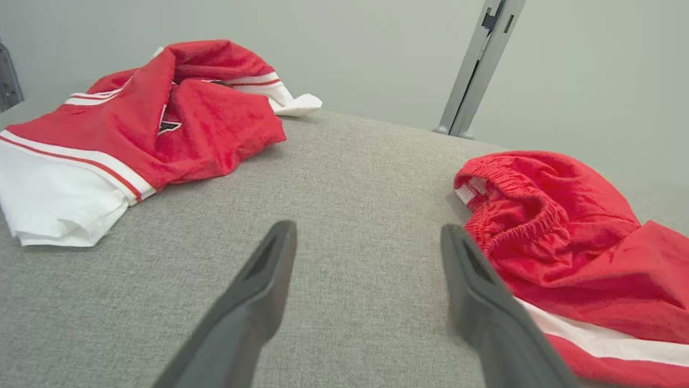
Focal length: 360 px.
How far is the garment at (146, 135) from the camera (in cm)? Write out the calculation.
Physical span ~ 28.1 cm
Edges: (3, 210), (274, 69)
Apparent span = sqrt((274 - 3)**2 + (210 - 69)**2) = 305 px
Distance from the camera = focal length * physical span / apparent span = 360 * 28.1 / 305 = 33.2 cm
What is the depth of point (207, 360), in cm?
6.4
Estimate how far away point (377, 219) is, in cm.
30.6
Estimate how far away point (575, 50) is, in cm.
75.9
